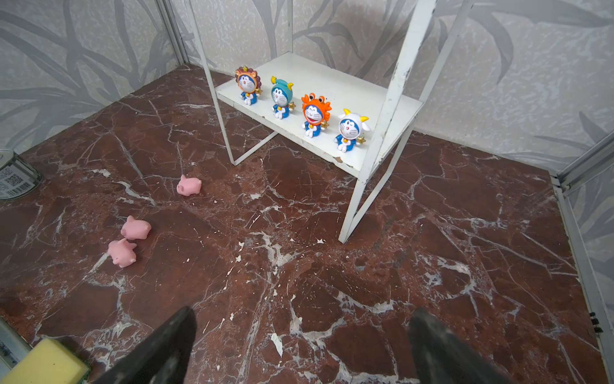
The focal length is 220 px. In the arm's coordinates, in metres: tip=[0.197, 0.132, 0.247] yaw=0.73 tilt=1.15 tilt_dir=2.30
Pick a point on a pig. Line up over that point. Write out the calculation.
Pig: pixel (135, 229)
Going straight down, the gripper lands at: (297, 360)
Error right in the image ≈ -0.276 m
Error up in the image ≈ 0.169 m
Image right, in the arm's axes = (cos(yaw), sin(yaw)) = (cos(0.73), sin(0.73)) = (0.745, 0.667)
Image up, in the arm's axes = (-sin(yaw), cos(yaw)) = (-0.667, 0.745)
Move = error right × image right + error up × image up = -0.276 × (0.745, 0.667) + 0.169 × (-0.667, 0.745) = (-0.318, -0.058) m
Target = tip + move = (0.197, 0.132) + (-0.318, -0.058) = (-0.121, 0.074) m
Distance to move = √((-0.318)² + (-0.058)²) = 0.323 m
Already lined up (within 0.02 m)? 0.323 ≥ 0.02, so no
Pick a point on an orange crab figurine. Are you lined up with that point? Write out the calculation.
Orange crab figurine: pixel (316, 107)
Going straight down, the gripper lands at: (297, 360)
Error right in the image ≈ 0.024 m
Error up in the image ≈ 0.224 m
Image right, in the arm's axes = (cos(yaw), sin(yaw)) = (cos(0.73), sin(0.73)) = (0.745, 0.667)
Image up, in the arm's axes = (-sin(yaw), cos(yaw)) = (-0.667, 0.745)
Move = error right × image right + error up × image up = 0.024 × (0.745, 0.667) + 0.224 × (-0.667, 0.745) = (-0.132, 0.183) m
Target = tip + move = (0.197, 0.132) + (-0.132, 0.183) = (0.065, 0.315) m
Distance to move = √((-0.132)² + 0.183²) = 0.226 m
Lined up (within 0.02 m)? 0.226 ≥ 0.02, so no
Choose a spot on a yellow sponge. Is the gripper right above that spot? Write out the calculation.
Yellow sponge: pixel (50, 365)
Going straight down, the gripper lands at: (297, 360)
Error right in the image ≈ -0.297 m
Error up in the image ≈ -0.005 m
Image right, in the arm's axes = (cos(yaw), sin(yaw)) = (cos(0.73), sin(0.73)) = (0.745, 0.667)
Image up, in the arm's axes = (-sin(yaw), cos(yaw)) = (-0.667, 0.745)
Move = error right × image right + error up × image up = -0.297 × (0.745, 0.667) + (-0.005) × (-0.667, 0.745) = (-0.218, -0.202) m
Target = tip + move = (0.197, 0.132) + (-0.218, -0.202) = (-0.021, -0.070) m
Distance to move = √((-0.218)² + (-0.202)²) = 0.297 m
Lined up (within 0.02 m)? 0.297 ≥ 0.02, so no
